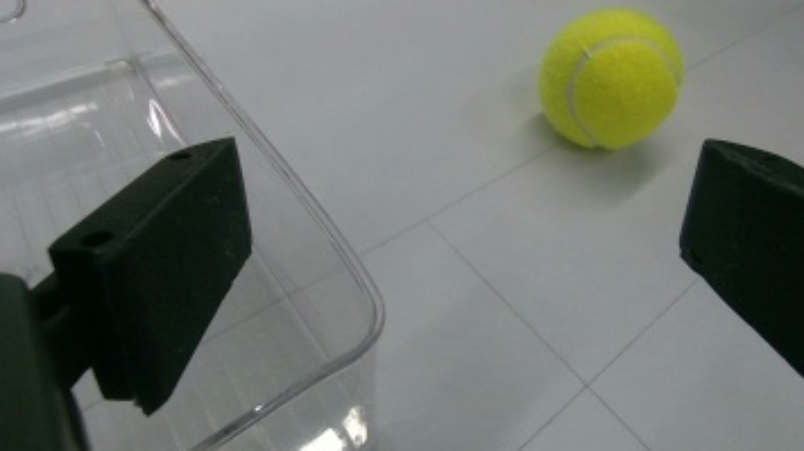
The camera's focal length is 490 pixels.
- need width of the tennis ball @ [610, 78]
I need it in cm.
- About 6.2cm
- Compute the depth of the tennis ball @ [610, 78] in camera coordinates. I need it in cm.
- About 21.0cm
